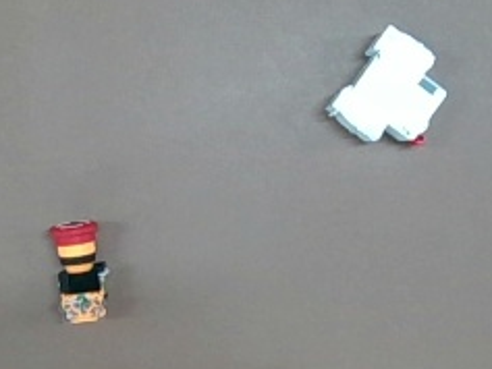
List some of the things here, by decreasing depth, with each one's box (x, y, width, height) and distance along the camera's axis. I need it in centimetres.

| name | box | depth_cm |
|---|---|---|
| small toy figure | [50, 220, 58, 103] | 62.7 |
| white toy car | [328, 25, 118, 116] | 60.0 |

